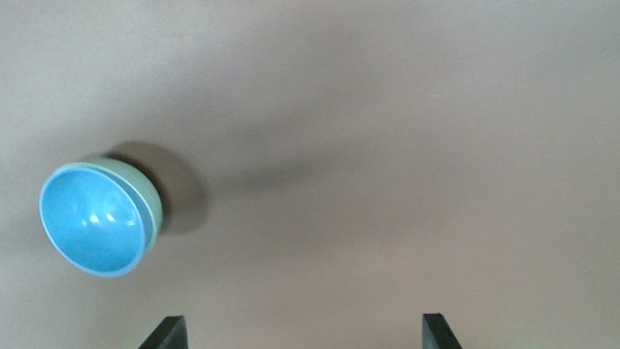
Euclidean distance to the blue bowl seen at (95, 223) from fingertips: 44.7 cm
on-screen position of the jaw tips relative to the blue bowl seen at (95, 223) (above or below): below
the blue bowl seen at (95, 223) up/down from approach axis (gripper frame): 4.2 cm down
